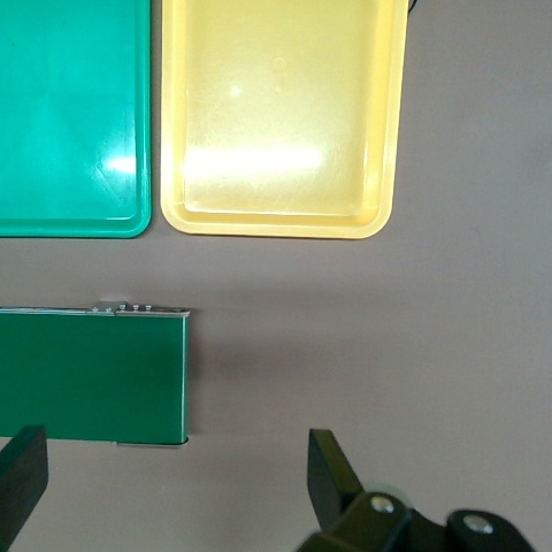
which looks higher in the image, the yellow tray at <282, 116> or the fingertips The yellow tray at <282, 116>
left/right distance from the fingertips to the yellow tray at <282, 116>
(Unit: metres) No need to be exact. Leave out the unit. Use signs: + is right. 0.10
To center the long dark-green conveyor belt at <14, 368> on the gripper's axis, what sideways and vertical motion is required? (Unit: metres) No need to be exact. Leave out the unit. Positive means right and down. (-0.21, 0.08)
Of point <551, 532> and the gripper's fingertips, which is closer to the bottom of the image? Point <551, 532>
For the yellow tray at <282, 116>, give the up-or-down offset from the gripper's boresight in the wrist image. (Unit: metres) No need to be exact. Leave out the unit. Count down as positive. -0.21
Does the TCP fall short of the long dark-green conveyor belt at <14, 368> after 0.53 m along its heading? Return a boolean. False
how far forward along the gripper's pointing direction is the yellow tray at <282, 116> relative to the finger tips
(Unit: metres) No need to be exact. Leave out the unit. 0.38
